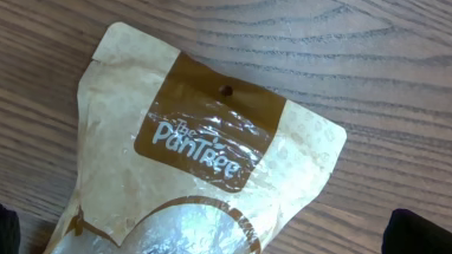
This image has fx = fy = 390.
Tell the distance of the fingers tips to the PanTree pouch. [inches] Around 4.8 inches
